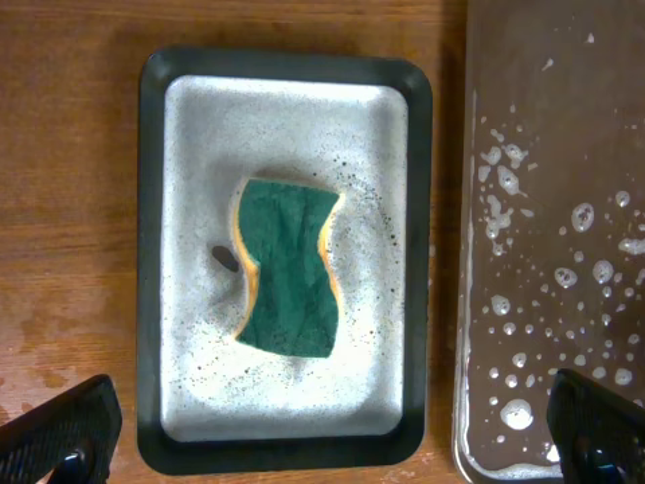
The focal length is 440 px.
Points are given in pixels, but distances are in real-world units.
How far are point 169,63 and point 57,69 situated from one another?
0.084m

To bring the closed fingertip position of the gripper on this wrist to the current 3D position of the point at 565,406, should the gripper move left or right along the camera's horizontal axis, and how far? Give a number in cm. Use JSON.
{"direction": "right", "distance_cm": 4.8}

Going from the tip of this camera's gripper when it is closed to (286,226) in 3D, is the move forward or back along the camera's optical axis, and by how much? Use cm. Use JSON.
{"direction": "forward", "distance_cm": 19.2}

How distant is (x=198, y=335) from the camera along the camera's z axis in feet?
1.013

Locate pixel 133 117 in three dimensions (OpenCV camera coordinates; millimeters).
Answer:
(-132, -87, 310)

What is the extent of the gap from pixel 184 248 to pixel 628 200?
1.143ft

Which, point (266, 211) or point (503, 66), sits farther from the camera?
point (503, 66)

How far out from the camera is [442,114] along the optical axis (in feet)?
1.086

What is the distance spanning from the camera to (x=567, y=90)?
0.338 meters

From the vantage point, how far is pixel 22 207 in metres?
0.303

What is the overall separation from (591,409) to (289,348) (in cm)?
22.2

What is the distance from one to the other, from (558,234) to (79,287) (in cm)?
35.9

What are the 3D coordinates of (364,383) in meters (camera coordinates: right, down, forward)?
(0.031, 0.104, 0.319)

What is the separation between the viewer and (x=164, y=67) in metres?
0.289

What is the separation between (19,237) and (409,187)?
273 millimetres

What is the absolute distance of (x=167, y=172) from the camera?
0.306 meters

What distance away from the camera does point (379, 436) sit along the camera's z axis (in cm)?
31.7

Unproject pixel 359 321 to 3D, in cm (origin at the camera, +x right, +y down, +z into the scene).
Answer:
(2.7, 5.8, 31.8)

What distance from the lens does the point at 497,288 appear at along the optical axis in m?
0.334

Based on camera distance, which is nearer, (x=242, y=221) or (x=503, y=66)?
(x=242, y=221)

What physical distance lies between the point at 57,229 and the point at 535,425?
1.267 ft

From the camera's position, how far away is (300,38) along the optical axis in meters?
0.320

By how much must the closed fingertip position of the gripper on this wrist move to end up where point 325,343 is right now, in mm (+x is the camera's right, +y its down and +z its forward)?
(0, 33, 195)

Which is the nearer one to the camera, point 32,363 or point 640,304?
point 32,363

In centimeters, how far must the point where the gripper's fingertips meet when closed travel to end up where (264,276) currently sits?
19.6
